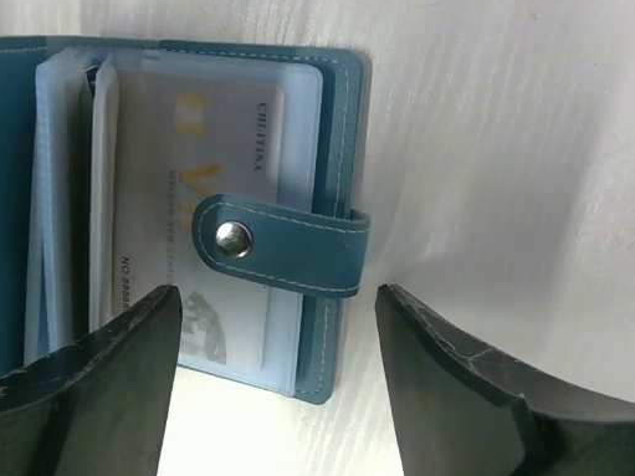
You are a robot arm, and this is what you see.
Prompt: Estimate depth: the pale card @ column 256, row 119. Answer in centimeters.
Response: 13.6 centimeters

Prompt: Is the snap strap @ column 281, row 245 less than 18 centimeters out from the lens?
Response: yes

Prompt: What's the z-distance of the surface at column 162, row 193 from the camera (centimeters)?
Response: 14.7 centimeters

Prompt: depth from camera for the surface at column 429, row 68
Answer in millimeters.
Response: 132 millimeters

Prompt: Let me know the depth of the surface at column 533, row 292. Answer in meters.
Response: 0.142 meters

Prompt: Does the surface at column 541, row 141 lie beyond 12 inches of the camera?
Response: no

